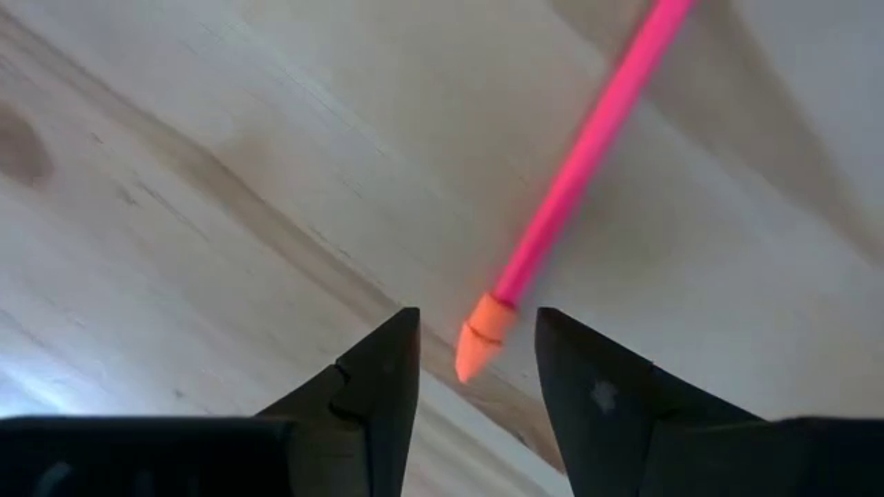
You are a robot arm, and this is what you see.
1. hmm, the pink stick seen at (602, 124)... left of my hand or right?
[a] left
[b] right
[b]
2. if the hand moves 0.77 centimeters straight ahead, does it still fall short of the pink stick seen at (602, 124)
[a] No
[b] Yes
[b]
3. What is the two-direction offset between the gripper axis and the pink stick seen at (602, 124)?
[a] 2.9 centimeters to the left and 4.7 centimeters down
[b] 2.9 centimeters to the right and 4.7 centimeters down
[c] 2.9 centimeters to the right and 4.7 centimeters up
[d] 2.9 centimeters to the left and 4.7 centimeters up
[c]
